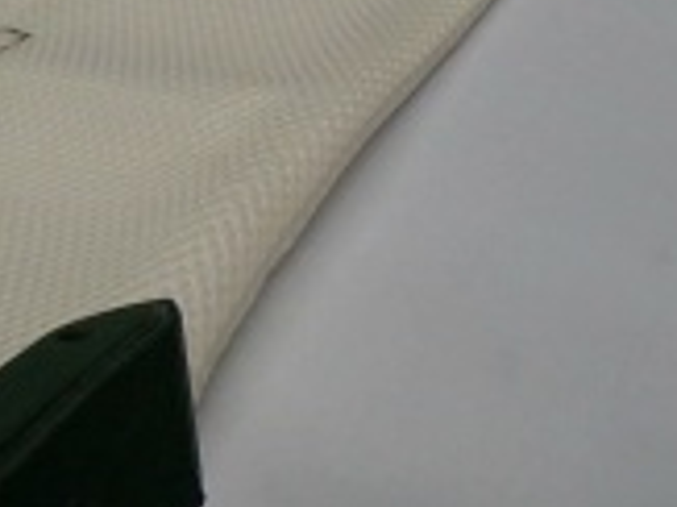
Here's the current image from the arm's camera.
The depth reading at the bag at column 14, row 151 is 11 inches.
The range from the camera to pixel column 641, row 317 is 8 inches.
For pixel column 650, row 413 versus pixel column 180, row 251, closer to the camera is pixel column 650, row 413.
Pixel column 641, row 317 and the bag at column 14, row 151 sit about 7 inches from each other.
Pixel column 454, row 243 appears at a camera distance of 9 inches.
